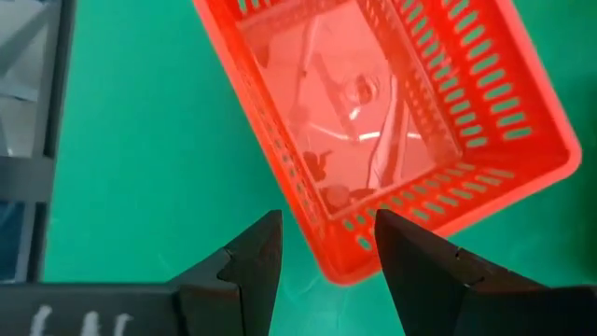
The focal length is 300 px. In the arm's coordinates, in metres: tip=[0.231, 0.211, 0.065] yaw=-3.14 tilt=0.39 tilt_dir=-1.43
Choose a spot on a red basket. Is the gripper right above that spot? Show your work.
Red basket: pixel (407, 117)
Spot straight below the gripper: (325, 206)
Offset right in the picture ≈ 0.045 m
Offset up in the picture ≈ 0.050 m
Picture right, in the arm's axes = (cos(yaw), sin(yaw)) = (cos(-3.14), sin(-3.14)) = (-1.000, -0.002)
Picture up, in the arm's axes = (-sin(yaw), cos(yaw)) = (0.002, -1.000)
Move = offset right × picture right + offset up × picture up = 0.045 × (-1.000, -0.002) + 0.050 × (0.002, -1.000) = (-0.045, -0.050) m
Target = tip + move = (0.231, 0.211) + (-0.045, -0.050) = (0.186, 0.161) m
Distance to move = √((-0.045)² + (-0.050)²) = 0.067 m
Lined up (within 0.02 m)? 0.067 ≥ 0.02, so no
